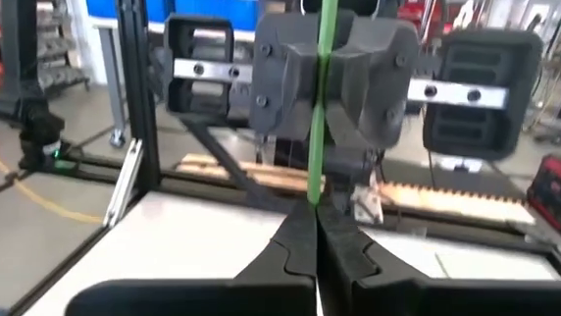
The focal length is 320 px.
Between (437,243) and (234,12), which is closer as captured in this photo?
(437,243)

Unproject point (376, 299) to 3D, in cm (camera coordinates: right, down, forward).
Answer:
(1.5, 2.3, 5.0)

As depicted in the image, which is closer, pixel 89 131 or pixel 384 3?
pixel 384 3

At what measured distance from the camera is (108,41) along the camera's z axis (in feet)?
8.119

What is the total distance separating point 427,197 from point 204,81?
616 mm

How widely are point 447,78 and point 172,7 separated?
226.6 cm

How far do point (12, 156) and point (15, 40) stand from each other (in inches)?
84.54

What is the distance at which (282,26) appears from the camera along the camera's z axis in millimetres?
138

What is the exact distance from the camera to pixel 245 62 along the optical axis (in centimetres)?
16.8

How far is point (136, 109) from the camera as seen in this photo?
0.544 meters

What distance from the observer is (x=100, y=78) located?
3549 mm

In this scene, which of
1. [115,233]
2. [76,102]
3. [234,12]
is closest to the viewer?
[115,233]

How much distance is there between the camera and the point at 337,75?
3.76 inches

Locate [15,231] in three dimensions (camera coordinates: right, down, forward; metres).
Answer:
(-1.303, 0.358, 1.545)

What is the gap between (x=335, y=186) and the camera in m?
0.554

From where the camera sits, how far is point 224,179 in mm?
660

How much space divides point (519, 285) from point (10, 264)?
5.970ft

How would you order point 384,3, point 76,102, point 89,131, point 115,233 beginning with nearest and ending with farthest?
point 384,3, point 115,233, point 89,131, point 76,102

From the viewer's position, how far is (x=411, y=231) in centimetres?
56.1

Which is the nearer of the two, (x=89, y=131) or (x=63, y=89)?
(x=89, y=131)

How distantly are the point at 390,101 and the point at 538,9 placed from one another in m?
5.332

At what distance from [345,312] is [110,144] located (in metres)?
2.841

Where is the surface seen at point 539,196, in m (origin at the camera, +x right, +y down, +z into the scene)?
(1.972, 0.294, 2.357)
